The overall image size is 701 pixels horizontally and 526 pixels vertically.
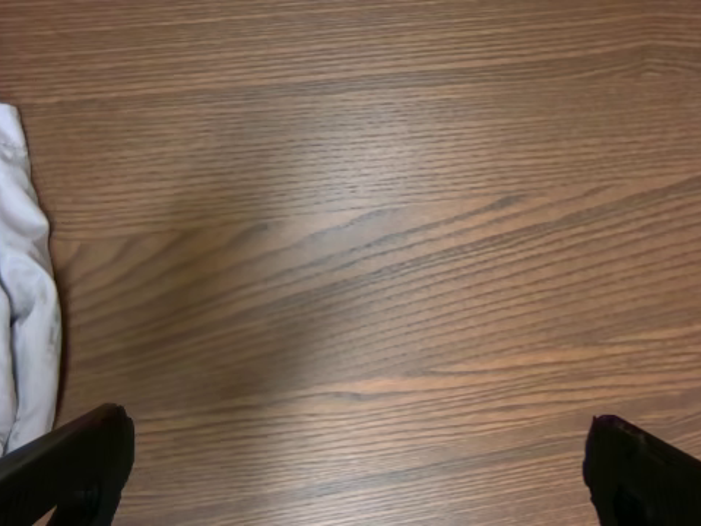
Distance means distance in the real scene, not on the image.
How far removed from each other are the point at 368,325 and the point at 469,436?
0.12 meters

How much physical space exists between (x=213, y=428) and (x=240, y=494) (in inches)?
2.06

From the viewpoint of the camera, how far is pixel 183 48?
1.020ft

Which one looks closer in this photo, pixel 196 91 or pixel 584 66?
pixel 196 91

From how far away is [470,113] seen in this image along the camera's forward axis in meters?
0.34

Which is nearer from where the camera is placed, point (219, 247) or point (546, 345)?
point (219, 247)

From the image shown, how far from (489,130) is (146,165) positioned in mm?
238

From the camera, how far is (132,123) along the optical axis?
311mm

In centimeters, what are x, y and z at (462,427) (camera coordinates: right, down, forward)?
(8.5, 12.4, 35.5)

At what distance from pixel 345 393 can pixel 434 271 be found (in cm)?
10.9

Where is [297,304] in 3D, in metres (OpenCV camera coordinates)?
(-0.037, 0.029, 0.332)

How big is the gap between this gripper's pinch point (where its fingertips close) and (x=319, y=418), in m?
0.26

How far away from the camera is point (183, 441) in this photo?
12.97 inches

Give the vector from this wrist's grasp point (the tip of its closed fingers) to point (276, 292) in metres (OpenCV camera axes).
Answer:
(-0.052, -0.013, 0.235)

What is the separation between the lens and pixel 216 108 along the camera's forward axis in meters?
0.32

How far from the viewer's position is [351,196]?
33.1 cm

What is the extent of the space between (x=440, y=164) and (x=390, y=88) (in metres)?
0.06

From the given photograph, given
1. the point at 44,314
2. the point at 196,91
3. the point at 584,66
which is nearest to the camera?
the point at 44,314

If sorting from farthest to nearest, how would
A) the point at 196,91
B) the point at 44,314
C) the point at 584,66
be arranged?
the point at 584,66, the point at 196,91, the point at 44,314

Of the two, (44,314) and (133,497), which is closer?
(44,314)

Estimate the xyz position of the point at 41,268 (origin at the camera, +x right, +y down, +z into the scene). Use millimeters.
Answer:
(-185, 3, 288)

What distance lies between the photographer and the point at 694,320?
1.223 ft

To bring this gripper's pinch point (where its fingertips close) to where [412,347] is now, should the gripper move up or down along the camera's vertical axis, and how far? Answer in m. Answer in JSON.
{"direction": "down", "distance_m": 0.027}

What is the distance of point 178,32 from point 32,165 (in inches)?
4.97

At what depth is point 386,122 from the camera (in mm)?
331

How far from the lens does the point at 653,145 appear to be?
35.7 cm

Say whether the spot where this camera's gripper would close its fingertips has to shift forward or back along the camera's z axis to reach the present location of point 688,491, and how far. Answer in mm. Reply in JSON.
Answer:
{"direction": "back", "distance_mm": 29}
